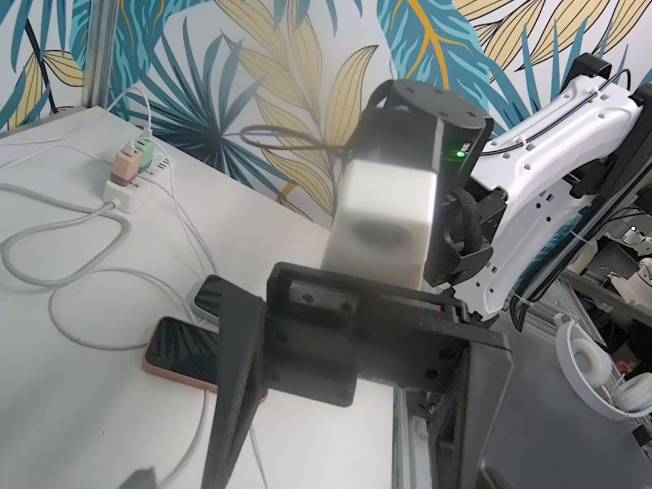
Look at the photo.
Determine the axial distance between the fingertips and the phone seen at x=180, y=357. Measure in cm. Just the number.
30.7
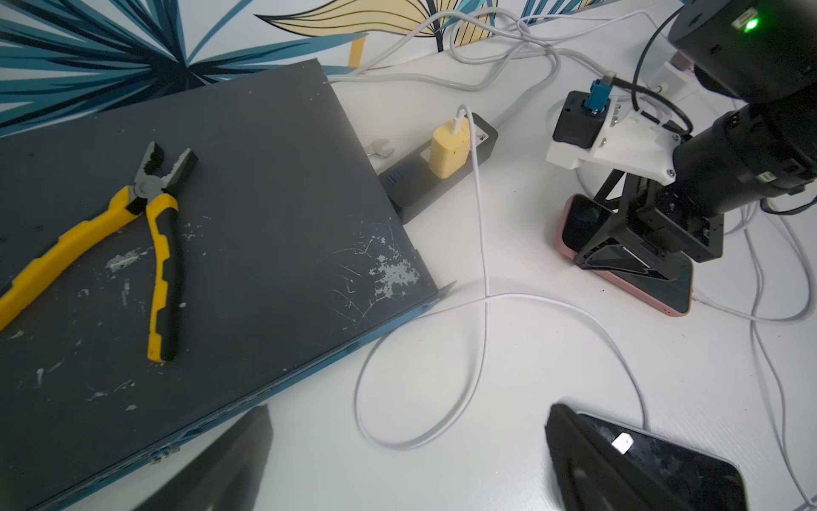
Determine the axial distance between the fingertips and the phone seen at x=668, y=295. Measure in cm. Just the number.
18.2
